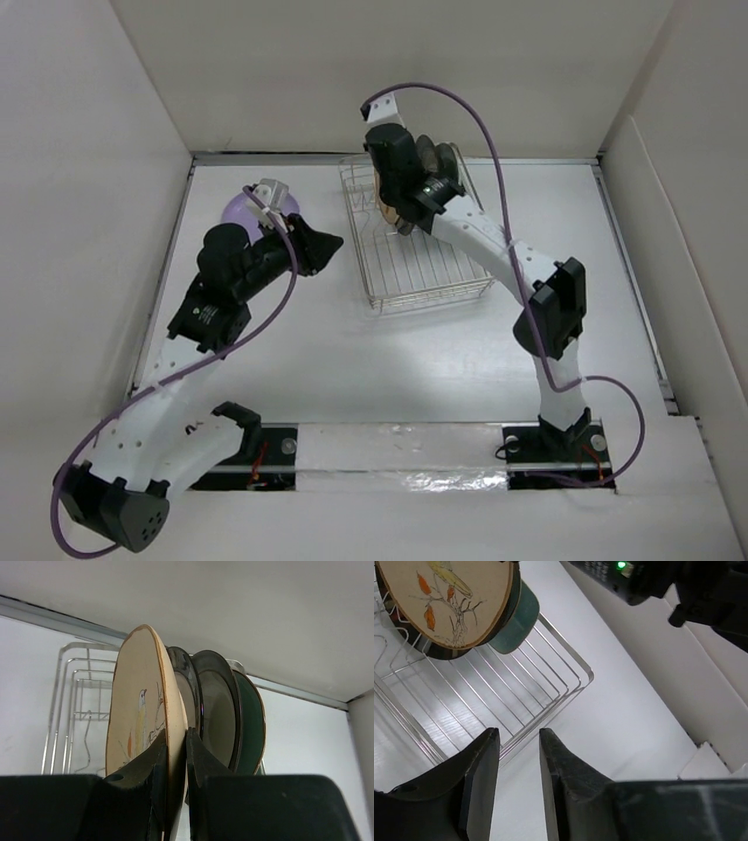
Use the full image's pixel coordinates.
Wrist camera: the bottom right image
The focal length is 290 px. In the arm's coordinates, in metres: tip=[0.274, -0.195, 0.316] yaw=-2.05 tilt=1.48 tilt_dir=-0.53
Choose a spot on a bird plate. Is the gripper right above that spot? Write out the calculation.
Bird plate: at (441, 582)
Spot straight below the gripper: (420, 828)
Offset right in the image ≈ -0.054 m (measured in the arm's xy plane; from this camera angle, the point appears right of the landing spot)
Offset up in the image ≈ 0.232 m
Image right, in the arm's axes = (cos(yaw), sin(yaw)) = (cos(-2.05), sin(-2.05)) = (-0.461, -0.887)
Image up, in the arm's axes = (-sin(yaw), cos(yaw)) = (0.887, -0.461)
Move = offset right × image right + offset up × image up = -0.054 × (-0.461, -0.887) + 0.232 × (0.887, -0.461) = (0.231, -0.059) m
New position = tip + move = (0.274, -0.195) + (0.231, -0.059) = (0.505, -0.254) m
Distance to move = √(0.231² + (-0.059)²) = 0.238 m
Lined up (within 0.02 m)? 0.238 ≥ 0.02, so no
